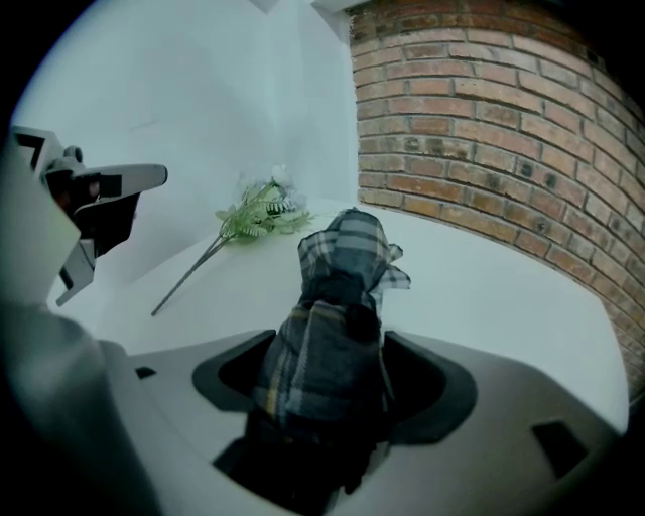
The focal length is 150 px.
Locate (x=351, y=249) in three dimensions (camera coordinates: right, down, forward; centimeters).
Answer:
(1.7, -0.5, 10.4)

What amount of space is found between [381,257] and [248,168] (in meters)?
0.478

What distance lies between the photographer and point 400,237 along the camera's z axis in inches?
8.68

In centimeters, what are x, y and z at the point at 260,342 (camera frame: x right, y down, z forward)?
(-4.0, 5.2, 8.1)

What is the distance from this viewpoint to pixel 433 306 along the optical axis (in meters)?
0.119

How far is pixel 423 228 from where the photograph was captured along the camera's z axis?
0.790 feet

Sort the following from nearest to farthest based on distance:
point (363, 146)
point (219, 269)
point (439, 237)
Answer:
1. point (219, 269)
2. point (439, 237)
3. point (363, 146)

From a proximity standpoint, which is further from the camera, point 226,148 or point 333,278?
point 226,148

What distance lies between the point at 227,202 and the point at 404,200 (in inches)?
21.76

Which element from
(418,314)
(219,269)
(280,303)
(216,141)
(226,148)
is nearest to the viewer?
(418,314)

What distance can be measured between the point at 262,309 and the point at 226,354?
0.073 metres

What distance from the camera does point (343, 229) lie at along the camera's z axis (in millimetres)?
110

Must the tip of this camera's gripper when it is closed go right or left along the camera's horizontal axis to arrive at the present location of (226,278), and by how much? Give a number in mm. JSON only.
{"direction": "left", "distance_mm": 124}

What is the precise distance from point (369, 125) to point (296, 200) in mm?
414

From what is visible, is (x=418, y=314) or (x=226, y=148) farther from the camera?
(x=226, y=148)

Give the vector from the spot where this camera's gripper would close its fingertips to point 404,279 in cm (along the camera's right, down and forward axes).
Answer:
(6.5, -3.6, 0.0)

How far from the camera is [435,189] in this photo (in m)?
0.374

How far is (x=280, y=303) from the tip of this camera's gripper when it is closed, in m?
0.050

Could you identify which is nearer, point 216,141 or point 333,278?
point 333,278

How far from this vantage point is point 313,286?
0.328 ft

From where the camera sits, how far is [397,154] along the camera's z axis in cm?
39.5

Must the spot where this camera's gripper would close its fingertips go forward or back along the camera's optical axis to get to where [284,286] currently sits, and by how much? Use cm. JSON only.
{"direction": "forward", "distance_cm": 5.0}

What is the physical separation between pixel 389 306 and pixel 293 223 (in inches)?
7.59

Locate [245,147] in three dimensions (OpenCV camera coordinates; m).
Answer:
(-0.239, -0.321, 0.357)

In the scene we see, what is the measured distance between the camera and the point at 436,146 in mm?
310

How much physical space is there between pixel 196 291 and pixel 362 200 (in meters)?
0.578

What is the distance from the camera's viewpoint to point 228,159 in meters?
0.338
